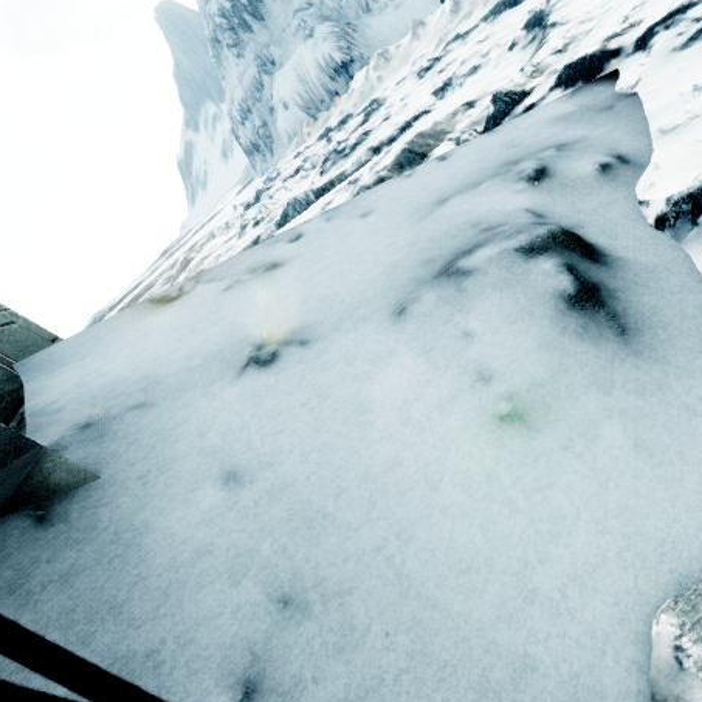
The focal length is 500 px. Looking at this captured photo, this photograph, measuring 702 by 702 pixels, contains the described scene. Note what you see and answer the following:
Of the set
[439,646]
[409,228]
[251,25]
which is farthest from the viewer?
[251,25]

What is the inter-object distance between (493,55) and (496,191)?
17.0ft

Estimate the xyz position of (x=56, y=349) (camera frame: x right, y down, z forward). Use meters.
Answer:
(-1.40, -0.01, 2.30)

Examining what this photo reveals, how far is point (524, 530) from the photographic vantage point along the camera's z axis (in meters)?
1.02

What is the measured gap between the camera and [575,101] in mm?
2621

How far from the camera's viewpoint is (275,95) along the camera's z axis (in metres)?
18.3

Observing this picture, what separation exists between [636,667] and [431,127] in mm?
4826

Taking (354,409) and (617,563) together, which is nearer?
(617,563)

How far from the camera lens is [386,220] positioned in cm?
220

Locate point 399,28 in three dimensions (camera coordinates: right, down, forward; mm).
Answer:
(1509, -10409, 16051)

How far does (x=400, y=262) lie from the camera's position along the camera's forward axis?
1837mm

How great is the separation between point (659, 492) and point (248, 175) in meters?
31.0

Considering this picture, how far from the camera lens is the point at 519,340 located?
132cm

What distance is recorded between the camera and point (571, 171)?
194cm

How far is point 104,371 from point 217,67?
24858mm

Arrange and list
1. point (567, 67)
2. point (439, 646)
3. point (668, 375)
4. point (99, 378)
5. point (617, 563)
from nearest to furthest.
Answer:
point (439, 646)
point (617, 563)
point (668, 375)
point (99, 378)
point (567, 67)

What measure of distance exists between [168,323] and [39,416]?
614 mm

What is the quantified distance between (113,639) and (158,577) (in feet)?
0.44

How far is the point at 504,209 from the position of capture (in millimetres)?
1831

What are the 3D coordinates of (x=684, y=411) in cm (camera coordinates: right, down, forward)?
(74, 14, 114)

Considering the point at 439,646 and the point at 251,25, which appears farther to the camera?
the point at 251,25

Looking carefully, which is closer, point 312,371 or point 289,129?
point 312,371

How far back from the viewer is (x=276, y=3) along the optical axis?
19.7 metres
